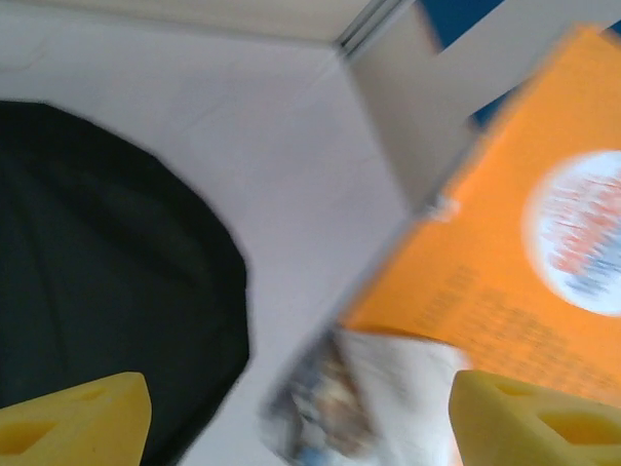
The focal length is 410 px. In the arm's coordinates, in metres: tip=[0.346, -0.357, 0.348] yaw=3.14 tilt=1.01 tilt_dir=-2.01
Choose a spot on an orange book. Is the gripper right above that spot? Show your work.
Orange book: pixel (518, 254)
Going straight down, the gripper lands at: (90, 415)
Gap right in the picture ≈ 0.064 m
Gap up in the picture ≈ 0.039 m
Picture right, in the arm's axes = (cos(yaw), sin(yaw)) = (cos(3.14), sin(3.14)) = (-1.000, 0.002)
Picture up, in the arm's axes = (-sin(yaw), cos(yaw)) = (-0.002, -1.000)
Move = gap right × picture right + gap up × picture up = 0.064 × (-1.000, 0.002) + 0.039 × (-0.002, -1.000) = (-0.064, -0.039) m
Goal = tip + move = (0.346, -0.357) + (-0.064, -0.039) = (0.282, -0.396) m
Length of the move = √((-0.064)² + (-0.039)²) = 0.075 m
Lined up (within 0.02 m)? 0.075 ≥ 0.02, so no
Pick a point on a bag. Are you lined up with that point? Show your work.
Bag: pixel (88, 274)
Going straight down, the gripper lands at: (90, 415)
Gap right in the picture ≈ -0.031 m
Gap up in the picture ≈ 0.091 m
Picture right, in the arm's axes = (cos(yaw), sin(yaw)) = (cos(3.14), sin(3.14)) = (-1.000, 0.002)
Picture up, in the arm's axes = (-sin(yaw), cos(yaw)) = (-0.002, -1.000)
Move = gap right × picture right + gap up × picture up = -0.031 × (-1.000, 0.002) + 0.091 × (-0.002, -1.000) = (0.031, -0.091) m
Goal = tip + move = (0.346, -0.357) + (0.031, -0.091) = (0.377, -0.448) m
Length of the move = √(0.031² + (-0.091)²) = 0.096 m
Lined up (within 0.02 m)? 0.096 ≥ 0.02, so no
